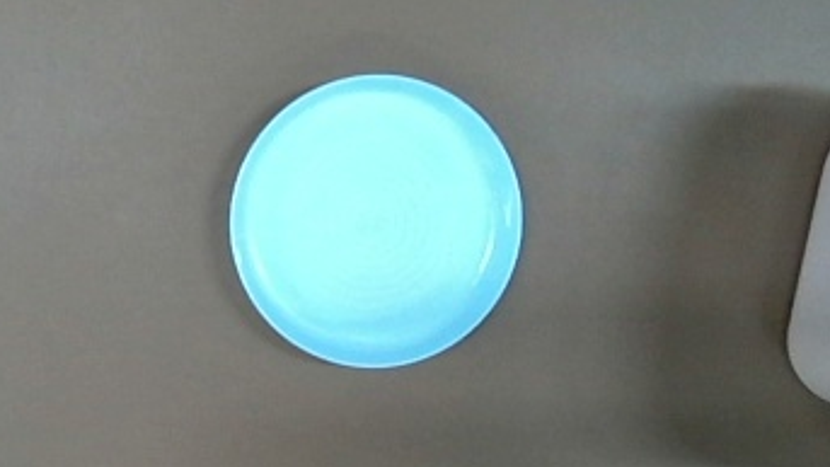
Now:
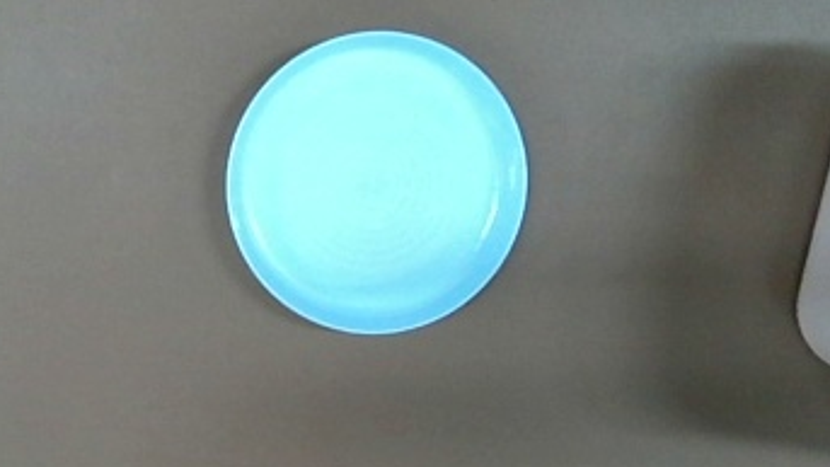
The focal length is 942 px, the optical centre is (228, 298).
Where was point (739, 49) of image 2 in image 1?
[725, 91]
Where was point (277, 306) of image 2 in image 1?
[279, 340]
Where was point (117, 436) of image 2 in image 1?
out of view
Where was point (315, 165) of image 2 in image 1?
[316, 204]
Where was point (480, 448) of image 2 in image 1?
out of view
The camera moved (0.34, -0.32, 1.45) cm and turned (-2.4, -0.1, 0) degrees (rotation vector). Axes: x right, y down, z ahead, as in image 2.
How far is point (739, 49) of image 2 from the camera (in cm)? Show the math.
In image 1: (725, 91)
Lens distortion: small
Without the rotation = (725, 91) rotated by (2.4, 0.1, 0) degrees = (732, 49)
Shift in x = 732 - 739 = -7 px, too small to triangulate
Depth ≈ 58.6 cm
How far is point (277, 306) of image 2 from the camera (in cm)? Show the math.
In image 1: (279, 340)
Lens distortion: small
Without the rotation = (279, 340) rotated by (2.4, 0.1, 0) degrees = (281, 301)
Shift in y = 301 - 306 = -5 px, too small to triangulate
Depth ≈ 60.8 cm
